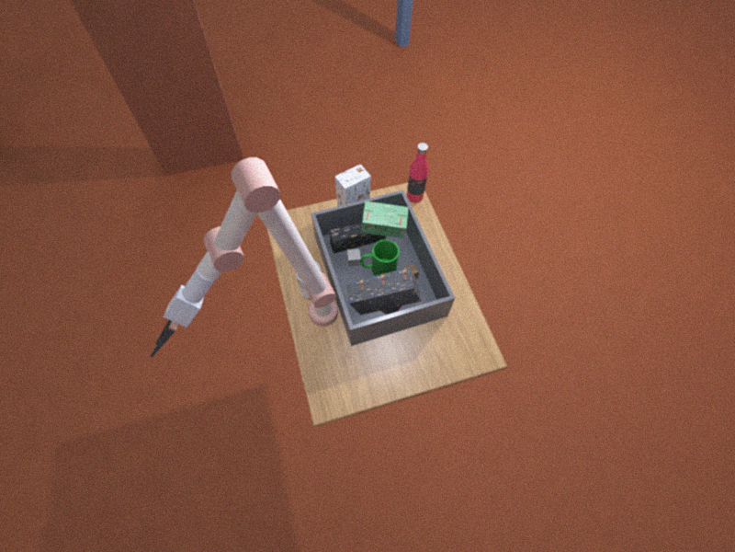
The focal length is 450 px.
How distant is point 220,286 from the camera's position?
2.274 m

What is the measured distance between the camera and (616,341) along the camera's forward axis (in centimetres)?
215.5

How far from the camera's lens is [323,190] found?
2.589 metres

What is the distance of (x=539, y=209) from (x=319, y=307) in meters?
1.795

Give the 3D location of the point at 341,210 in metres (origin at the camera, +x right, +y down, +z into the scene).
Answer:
(-0.080, -0.202, 1.383)

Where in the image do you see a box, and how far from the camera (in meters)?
(384, 219), 1.304 meters

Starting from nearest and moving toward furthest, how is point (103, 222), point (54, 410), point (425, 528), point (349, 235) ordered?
point (349, 235)
point (425, 528)
point (54, 410)
point (103, 222)

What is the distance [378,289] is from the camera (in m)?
1.235

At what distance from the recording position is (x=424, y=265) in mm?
1380

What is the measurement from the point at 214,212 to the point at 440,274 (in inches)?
65.56

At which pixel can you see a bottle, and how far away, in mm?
(418, 176), 1425 mm

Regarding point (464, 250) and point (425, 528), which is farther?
point (464, 250)

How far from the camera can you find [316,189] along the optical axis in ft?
8.503

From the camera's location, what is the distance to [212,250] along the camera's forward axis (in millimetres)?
922

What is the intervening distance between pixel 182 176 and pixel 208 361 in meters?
1.170

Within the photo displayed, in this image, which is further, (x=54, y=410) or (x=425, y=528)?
(x=54, y=410)

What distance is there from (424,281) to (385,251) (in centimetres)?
15.2

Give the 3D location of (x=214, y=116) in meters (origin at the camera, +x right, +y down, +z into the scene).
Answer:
(-0.811, -0.845, 2.387)

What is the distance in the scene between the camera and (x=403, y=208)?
1.318m
